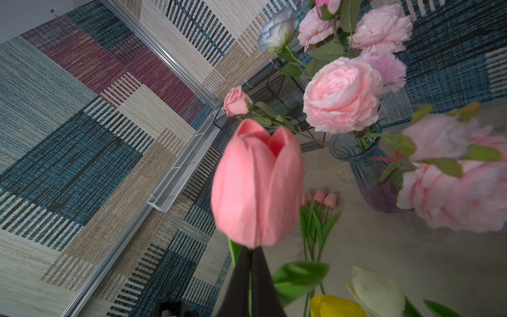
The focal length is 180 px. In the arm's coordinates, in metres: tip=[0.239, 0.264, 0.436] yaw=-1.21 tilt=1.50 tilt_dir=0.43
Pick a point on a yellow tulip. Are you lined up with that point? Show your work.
Yellow tulip: at (338, 306)
Spot straight below the gripper: (251, 258)
Error right in the picture ≈ -0.007 m (measured in the arm's xy plane; from this camera angle, the point appears right of the landing spot)
Error up in the picture ≈ 0.015 m (measured in the arm's xy plane; from this camera angle, the point appears below the landing spot)
Picture right, in the arm's axes = (cos(yaw), sin(yaw)) = (cos(-1.21), sin(-1.21)) = (0.353, -0.936)
Picture up, in the arm's axes = (-sin(yaw), cos(yaw)) = (0.936, 0.353)
Move = error right * picture right + error up * picture up = -0.007 * (0.353, -0.936) + 0.015 * (0.936, 0.353) = (0.012, 0.012) m
Target = tip + move = (0.239, 0.264) + (0.012, 0.012) = (0.251, 0.276) m
Length of the move = sqrt(0.012^2 + 0.012^2) = 0.017 m
Lined up (within 0.02 m)? 0.017 < 0.02, so yes
